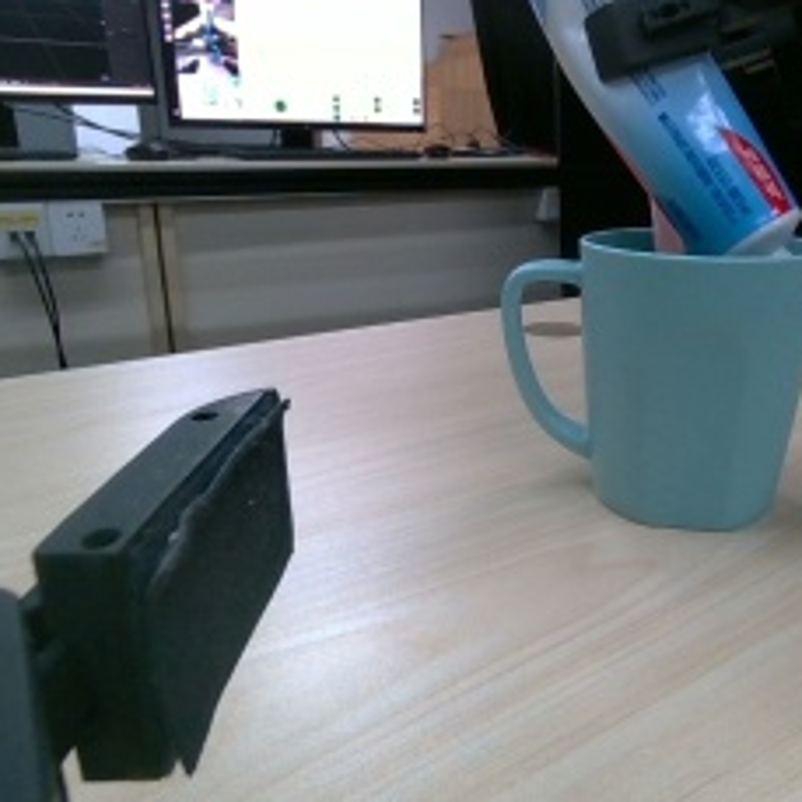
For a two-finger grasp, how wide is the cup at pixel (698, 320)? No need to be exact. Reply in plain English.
To fit around the cup at pixel (698, 320), the fingers should spread 11 cm.
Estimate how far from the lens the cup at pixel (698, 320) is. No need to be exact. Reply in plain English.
The cup at pixel (698, 320) appears at a camera distance of 25 cm.
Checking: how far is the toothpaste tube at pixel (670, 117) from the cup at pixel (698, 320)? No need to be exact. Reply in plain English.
The toothpaste tube at pixel (670, 117) and the cup at pixel (698, 320) are 7 cm apart.
